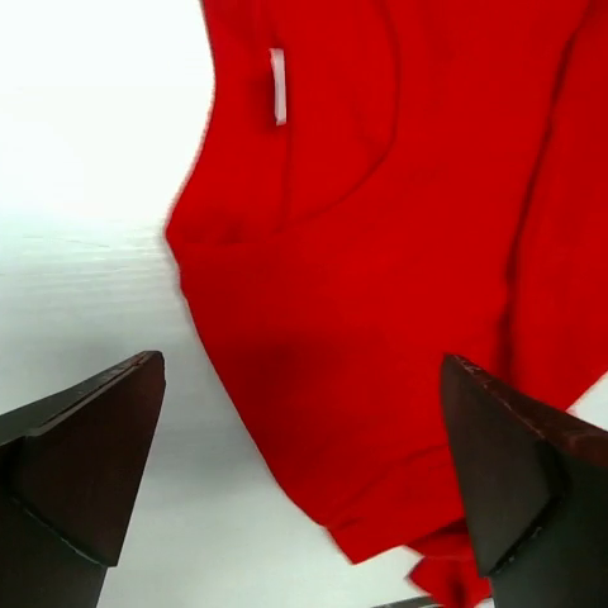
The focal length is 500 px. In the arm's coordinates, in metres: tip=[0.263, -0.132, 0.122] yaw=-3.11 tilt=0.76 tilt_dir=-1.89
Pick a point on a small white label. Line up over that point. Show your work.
Small white label: pixel (278, 85)
Spot straight below the gripper: (244, 308)
Gap right in the picture: about 0.016 m
Gap up in the picture: about 0.103 m
Picture right, in the arm's axes = (cos(yaw), sin(yaw)) = (cos(-3.11), sin(-3.11)) = (-1.000, -0.032)
Picture up, in the arm's axes = (-sin(yaw), cos(yaw)) = (0.032, -1.000)
Move = gap right * picture right + gap up * picture up = 0.016 * (-1.000, -0.032) + 0.103 * (0.032, -1.000) = (-0.013, -0.104) m
Target = tip + move = (0.263, -0.132) + (-0.013, -0.104) = (0.250, -0.236) m
Distance to move = sqrt((-0.013)^2 + (-0.104)^2) = 0.105 m
Lined up before moving (within 0.02 m)? 0.105 >= 0.02, so no
